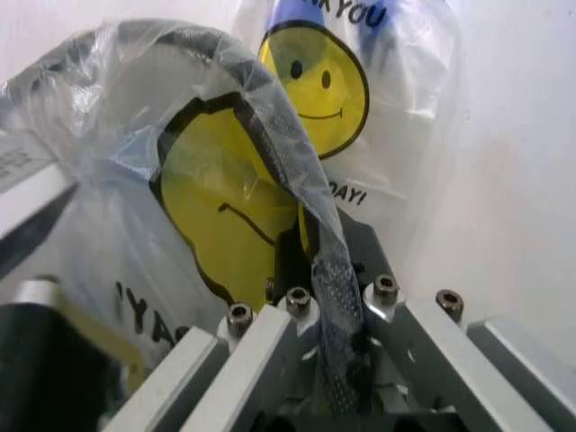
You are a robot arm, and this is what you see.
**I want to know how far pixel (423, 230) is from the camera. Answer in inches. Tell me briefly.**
Around 15.4in.

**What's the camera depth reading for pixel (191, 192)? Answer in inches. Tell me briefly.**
Looks like 5.8in.

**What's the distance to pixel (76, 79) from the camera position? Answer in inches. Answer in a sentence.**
Pixel (76, 79) sits about 6.0in away.

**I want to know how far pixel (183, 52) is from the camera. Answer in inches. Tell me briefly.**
Looks like 5.6in.

